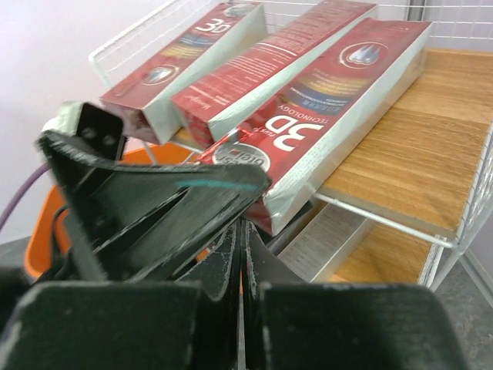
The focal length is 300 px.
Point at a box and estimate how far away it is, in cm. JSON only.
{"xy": [300, 135], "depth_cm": 18.0}
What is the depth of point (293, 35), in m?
0.252
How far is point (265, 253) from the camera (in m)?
0.100
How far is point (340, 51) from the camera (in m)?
0.227
